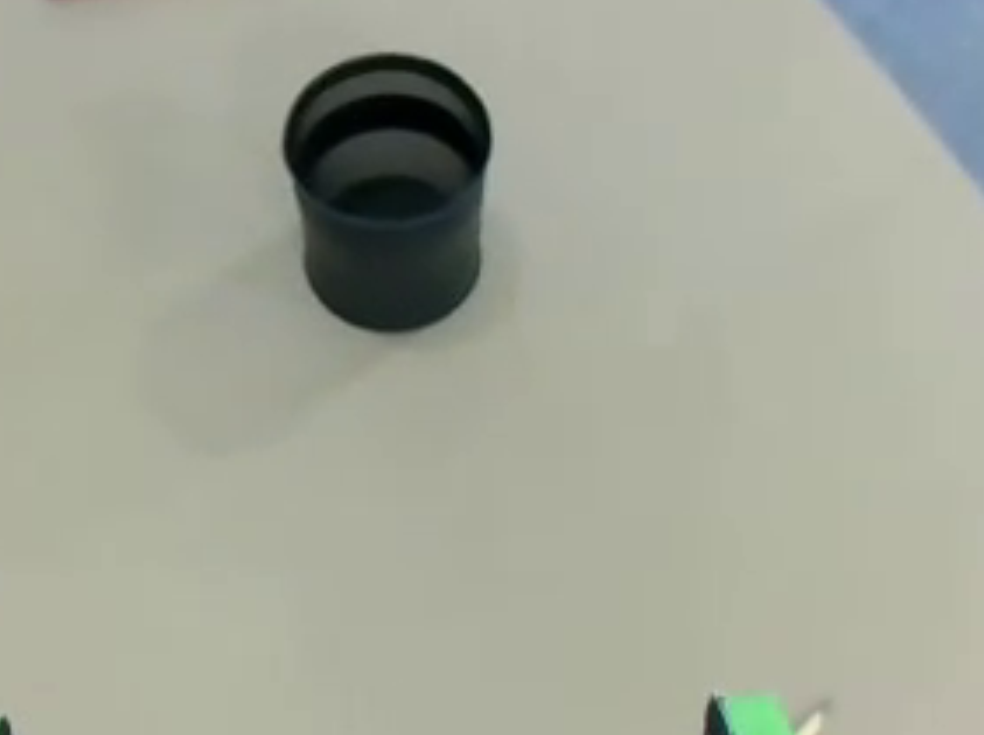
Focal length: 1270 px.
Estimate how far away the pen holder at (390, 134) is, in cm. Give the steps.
Real size ≈ 12.0 cm
Edges: (386, 54), (386, 330)
Apparent size = 330 − 54 = 276 px
Distance from the camera = focal length × real size / apparent size = 1270 × 12.0 / 276 = 55.2 cm
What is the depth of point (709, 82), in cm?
61.6
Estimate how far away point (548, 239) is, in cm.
58.5
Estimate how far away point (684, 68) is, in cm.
61.9
